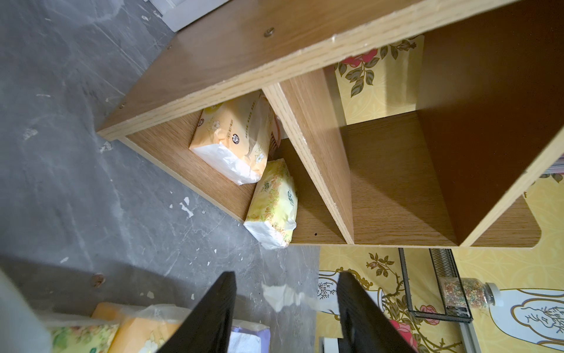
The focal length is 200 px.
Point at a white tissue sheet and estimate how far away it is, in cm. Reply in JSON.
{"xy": [216, 155], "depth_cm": 23.0}
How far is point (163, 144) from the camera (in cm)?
20.5
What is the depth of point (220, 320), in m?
0.076
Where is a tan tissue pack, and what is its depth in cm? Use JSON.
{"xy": [232, 135], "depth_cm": 22.9}
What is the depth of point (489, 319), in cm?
52.8
